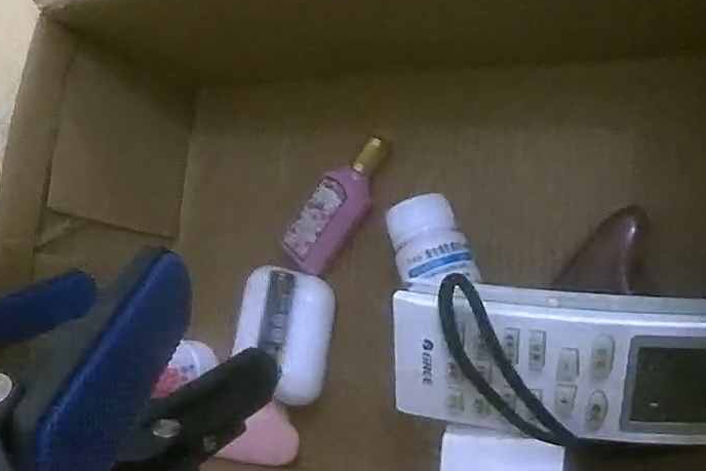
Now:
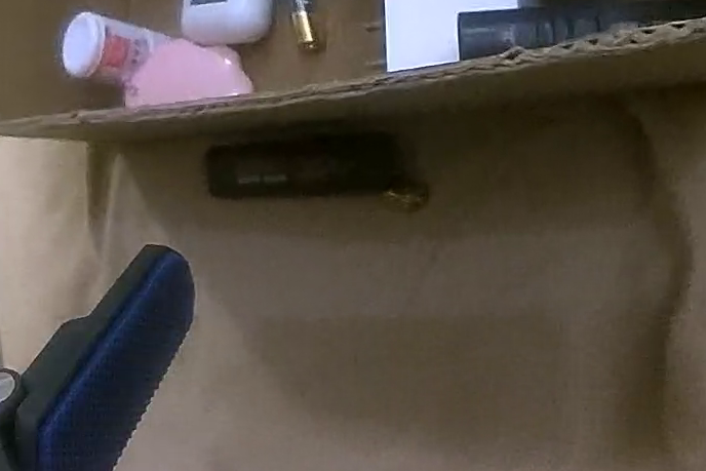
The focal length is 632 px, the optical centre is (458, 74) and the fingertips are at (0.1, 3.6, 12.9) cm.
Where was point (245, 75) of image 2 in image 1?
[295, 431]
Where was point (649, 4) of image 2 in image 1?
out of view
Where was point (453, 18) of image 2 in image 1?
out of view
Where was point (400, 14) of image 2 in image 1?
[455, 469]
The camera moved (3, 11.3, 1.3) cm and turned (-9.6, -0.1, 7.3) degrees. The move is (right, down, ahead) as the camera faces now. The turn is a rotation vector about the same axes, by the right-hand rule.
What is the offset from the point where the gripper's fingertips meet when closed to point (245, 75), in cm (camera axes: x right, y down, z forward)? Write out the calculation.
Match in image 1: (295, 431)
Lens distortion: too large to triangulate
Depth ≈ 23.3 cm
Right of the camera ≈ -8.2 cm
Down from the camera ≈ 0.1 cm
From the fingertips = (right, down, depth) - fingertips = (-8.2, 0.1, 23.3) - (0.1, 3.6, 12.9) = (-8.3, -3.5, 10.4) cm
Between the fingers? no
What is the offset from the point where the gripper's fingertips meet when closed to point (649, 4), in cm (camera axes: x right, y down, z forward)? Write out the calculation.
Match in image 1: out of view, so can't triangulate
Depth ≈ 15.2 cm
Right of the camera = (x - centre x) * depth / focal length = (649 - 458) * 15.2 / 632 = 4.6 cm
Down from the camera = (y - centre y) * depth / focal length = (4 - 74) * 15.2 / 632 = -1.7 cm
From the fingertips = (right, down, depth) - fingertips = (4.6, -1.7, 15.2) - (0.1, 3.6, 12.9) = (4.5, -5.3, 2.3) cm
Between the fingers? no
